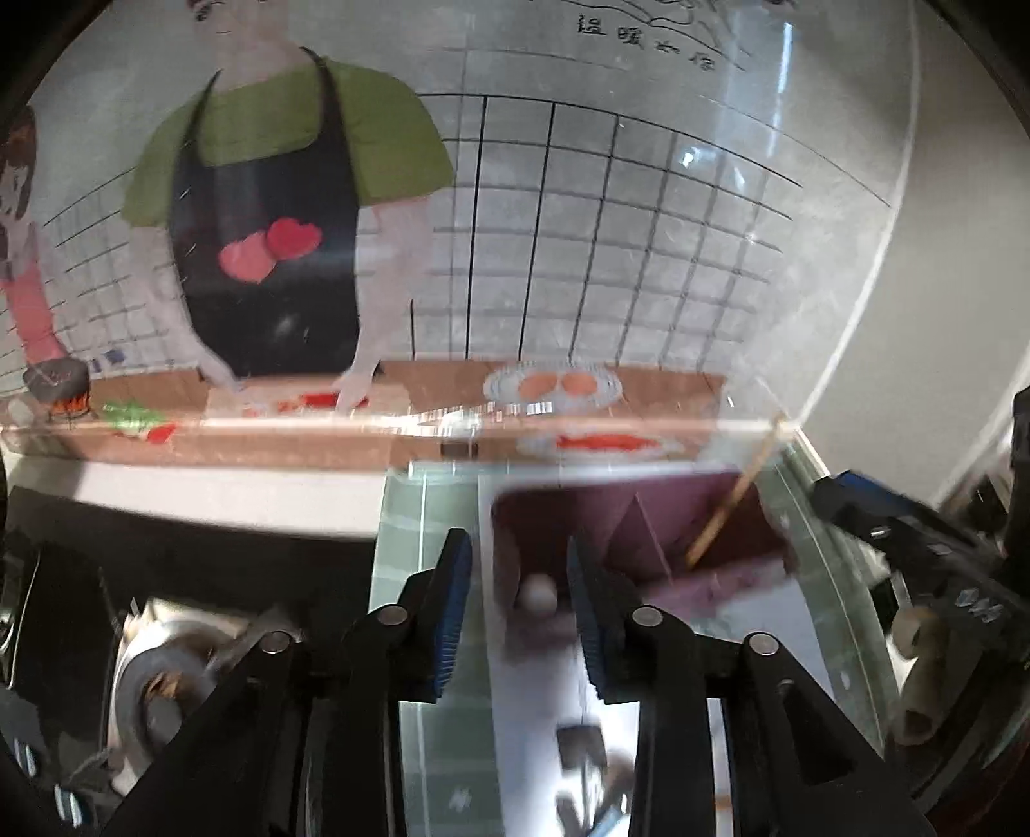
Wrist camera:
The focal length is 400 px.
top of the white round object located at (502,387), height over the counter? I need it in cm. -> 10.6cm
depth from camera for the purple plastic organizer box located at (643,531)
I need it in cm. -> 23.9cm
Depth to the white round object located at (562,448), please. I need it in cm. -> 36.1cm
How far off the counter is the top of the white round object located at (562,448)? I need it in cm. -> 3.6cm
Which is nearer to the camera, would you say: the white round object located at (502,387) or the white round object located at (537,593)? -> the white round object located at (537,593)
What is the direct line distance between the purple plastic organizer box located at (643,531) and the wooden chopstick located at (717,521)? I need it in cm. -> 6.7cm
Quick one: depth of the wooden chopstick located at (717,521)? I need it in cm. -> 25.7cm
